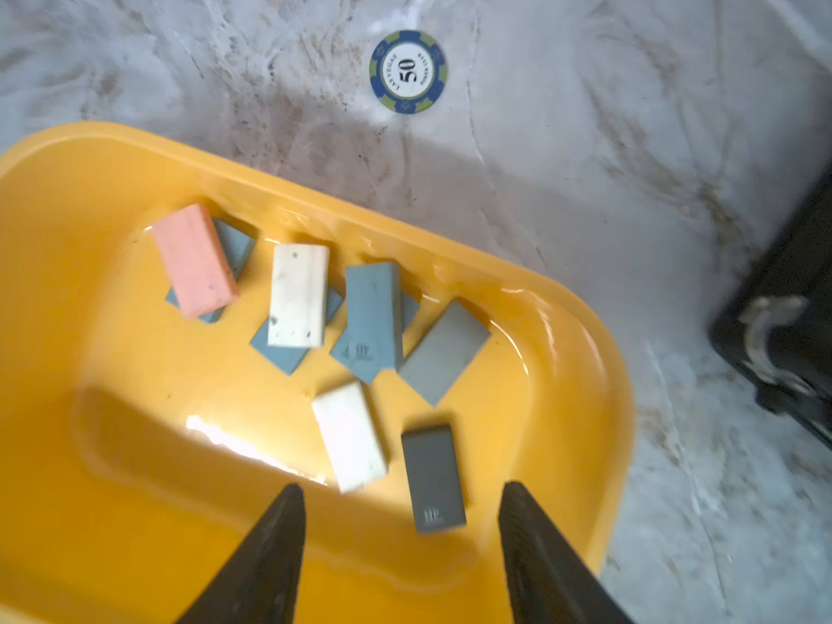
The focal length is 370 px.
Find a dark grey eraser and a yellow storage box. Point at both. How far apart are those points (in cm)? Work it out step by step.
Dark grey eraser: at (433, 480), depth ~ 17.9 cm
Yellow storage box: at (621, 398), depth ~ 12.6 cm
Gap across the image ~ 7.9 cm
Depth gap = 17.9 - 12.6 = 5.3 cm
Total distance = sqrt(gap across the image**2 + depth gap**2) = sqrt(7.9**2 + 5.3**2) = 9.5 cm
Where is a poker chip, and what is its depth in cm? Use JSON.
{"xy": [408, 72], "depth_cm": 19.2}
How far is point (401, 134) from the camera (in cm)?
19.3
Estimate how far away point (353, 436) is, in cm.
17.9
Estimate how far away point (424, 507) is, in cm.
17.9
